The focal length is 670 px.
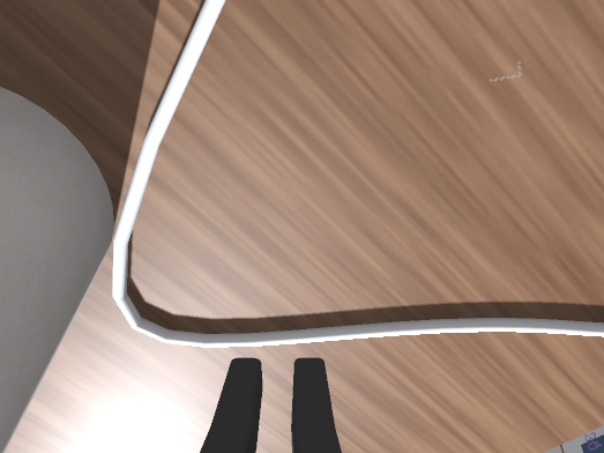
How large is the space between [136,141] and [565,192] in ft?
0.399

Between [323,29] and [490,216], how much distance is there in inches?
2.88

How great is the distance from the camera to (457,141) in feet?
0.596

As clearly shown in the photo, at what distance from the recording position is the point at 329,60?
0.171 metres

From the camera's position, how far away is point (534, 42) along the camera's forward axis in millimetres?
165

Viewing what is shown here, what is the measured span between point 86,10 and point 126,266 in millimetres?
78

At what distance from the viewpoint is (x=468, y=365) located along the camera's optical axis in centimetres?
22.9

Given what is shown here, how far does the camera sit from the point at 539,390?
0.767ft

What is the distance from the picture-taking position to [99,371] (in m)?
0.243

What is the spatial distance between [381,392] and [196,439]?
0.248 feet

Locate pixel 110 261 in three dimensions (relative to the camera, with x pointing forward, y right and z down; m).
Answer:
(0.214, -0.060, 0.011)

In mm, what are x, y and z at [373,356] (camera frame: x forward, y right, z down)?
(230, 25, 44)

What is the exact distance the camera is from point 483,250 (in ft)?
0.661

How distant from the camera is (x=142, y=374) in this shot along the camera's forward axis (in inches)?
9.55

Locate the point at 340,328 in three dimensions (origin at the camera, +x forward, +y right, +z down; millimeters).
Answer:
(220, 13, 33)

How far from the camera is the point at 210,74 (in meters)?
0.176
